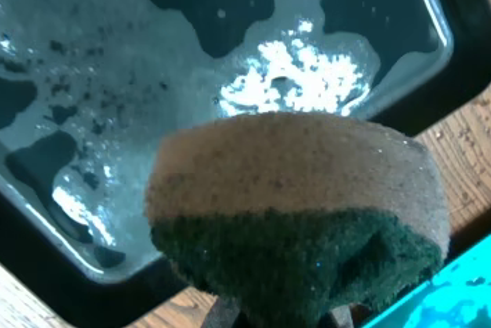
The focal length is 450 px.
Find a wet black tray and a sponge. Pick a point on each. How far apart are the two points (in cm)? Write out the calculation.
Wet black tray: pixel (82, 29), depth ≈ 21.9 cm
Sponge: pixel (298, 206), depth ≈ 7.5 cm
Difference across the image ≈ 12.3 cm
Depth difference = 21.9 − 7.5 = 14.4 cm
Total distance = √(difference across the image² + depth difference²) = √(12.3² + 14.4²) = 18.9 cm
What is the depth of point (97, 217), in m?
0.253
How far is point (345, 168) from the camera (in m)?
0.080
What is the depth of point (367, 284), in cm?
8.5
